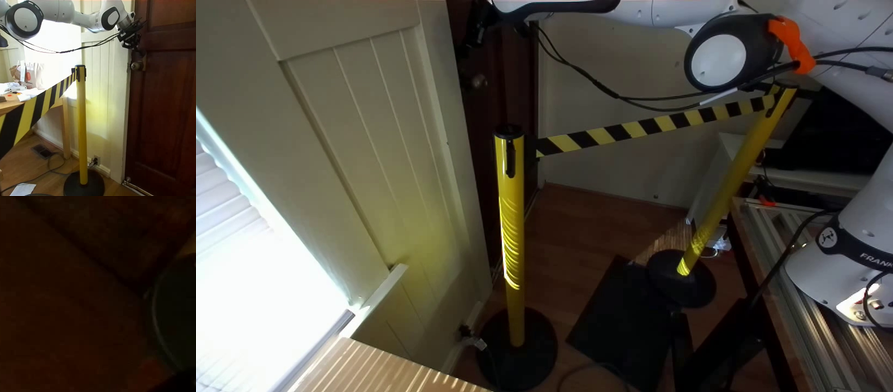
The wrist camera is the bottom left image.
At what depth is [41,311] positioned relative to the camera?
0.182 metres

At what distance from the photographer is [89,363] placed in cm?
17.6

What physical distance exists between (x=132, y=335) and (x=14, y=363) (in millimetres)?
45

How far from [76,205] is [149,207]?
0.037m

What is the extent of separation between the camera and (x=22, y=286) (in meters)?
0.184

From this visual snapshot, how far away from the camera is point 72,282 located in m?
0.189

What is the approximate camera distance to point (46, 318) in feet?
0.593

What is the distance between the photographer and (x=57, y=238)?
0.643 feet

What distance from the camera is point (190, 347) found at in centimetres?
17.3

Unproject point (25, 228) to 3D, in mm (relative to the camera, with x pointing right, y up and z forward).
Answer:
(-29, 27, 195)

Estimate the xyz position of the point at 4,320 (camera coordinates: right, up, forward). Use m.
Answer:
(-0.034, -0.010, 0.178)

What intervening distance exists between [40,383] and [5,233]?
6.3 cm

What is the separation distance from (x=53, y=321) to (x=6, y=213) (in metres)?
0.050

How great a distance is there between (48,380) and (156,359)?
4.2 centimetres

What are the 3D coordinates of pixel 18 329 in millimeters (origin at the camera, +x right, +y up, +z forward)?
(-29, -13, 177)

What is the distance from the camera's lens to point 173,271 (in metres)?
0.188

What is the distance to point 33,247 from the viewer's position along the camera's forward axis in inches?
7.56
